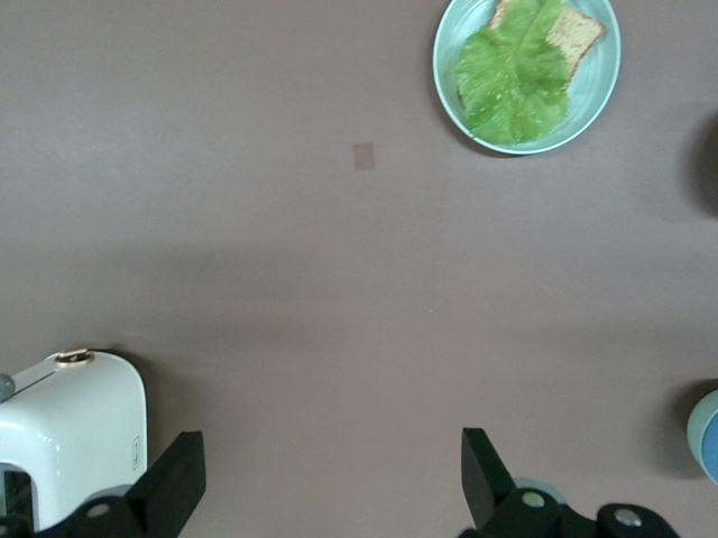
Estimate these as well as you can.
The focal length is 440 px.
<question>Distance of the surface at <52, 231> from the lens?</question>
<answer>51.9 cm.</answer>
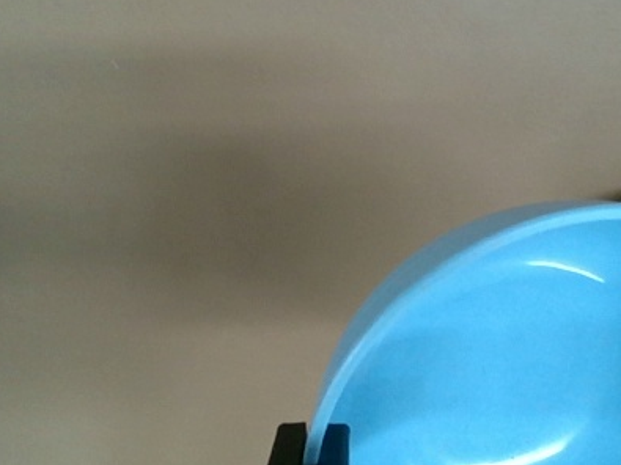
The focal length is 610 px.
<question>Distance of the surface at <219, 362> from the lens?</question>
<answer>48.6 cm.</answer>
